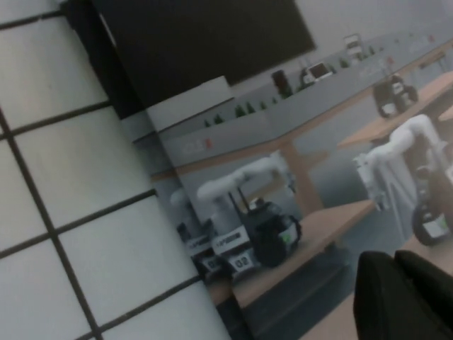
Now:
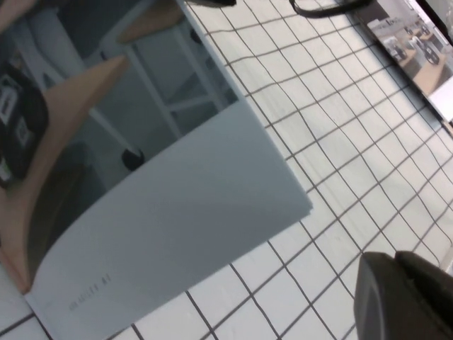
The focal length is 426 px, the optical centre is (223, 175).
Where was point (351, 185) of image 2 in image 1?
out of view
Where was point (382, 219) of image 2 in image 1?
out of view
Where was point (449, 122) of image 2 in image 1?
out of view
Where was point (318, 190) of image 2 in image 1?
out of view
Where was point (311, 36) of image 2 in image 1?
out of view
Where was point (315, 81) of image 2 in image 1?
out of view
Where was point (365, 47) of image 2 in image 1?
out of view
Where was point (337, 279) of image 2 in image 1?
out of view
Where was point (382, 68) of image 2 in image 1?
out of view
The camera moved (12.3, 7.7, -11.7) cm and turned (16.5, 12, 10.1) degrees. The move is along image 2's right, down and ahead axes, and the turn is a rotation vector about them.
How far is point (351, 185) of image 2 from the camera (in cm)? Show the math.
Match in image 1: out of view, so can't triangulate
Depth ≈ 48.7 cm
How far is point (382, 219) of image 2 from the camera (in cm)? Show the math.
Match in image 1: out of view, so can't triangulate
Depth ≈ 48.6 cm
